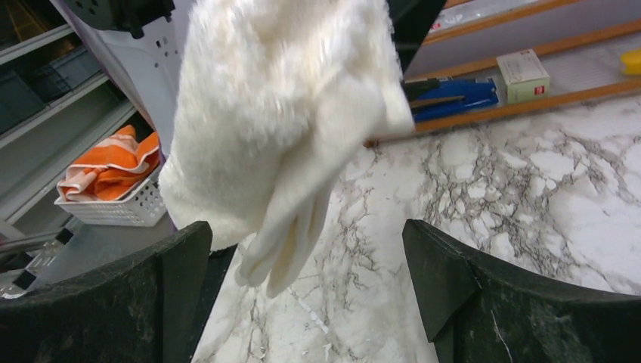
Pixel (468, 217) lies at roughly 39.7 cm from the camera.
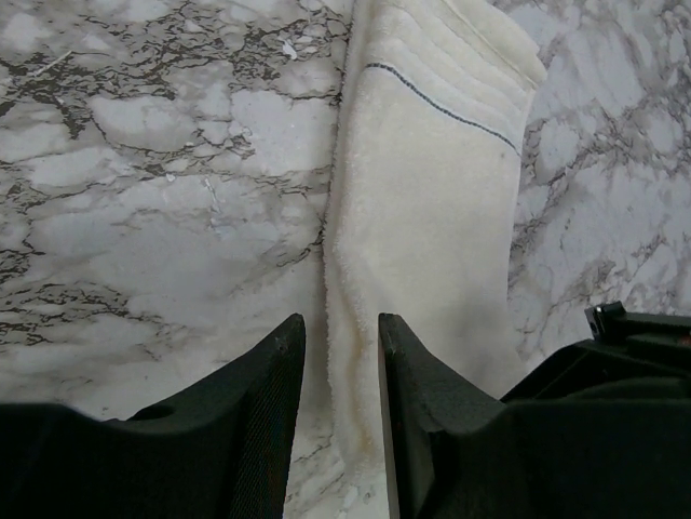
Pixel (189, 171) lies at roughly 21.0 cm from the camera.
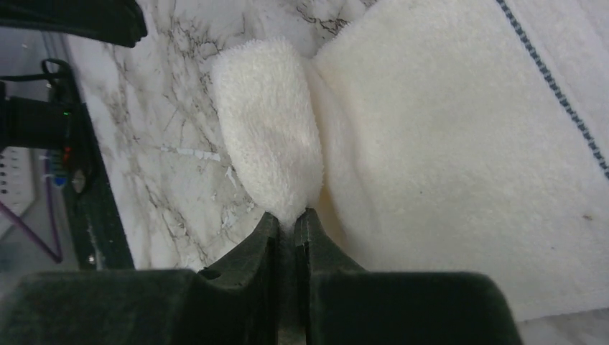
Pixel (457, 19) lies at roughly 13.7 cm from the camera.
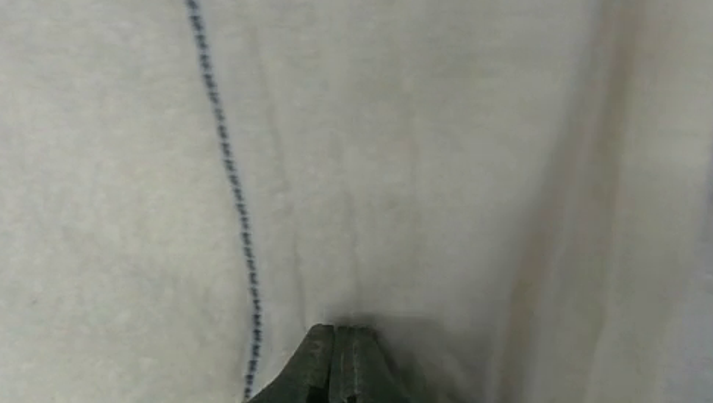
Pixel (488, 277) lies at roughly 13.6 cm from the camera.
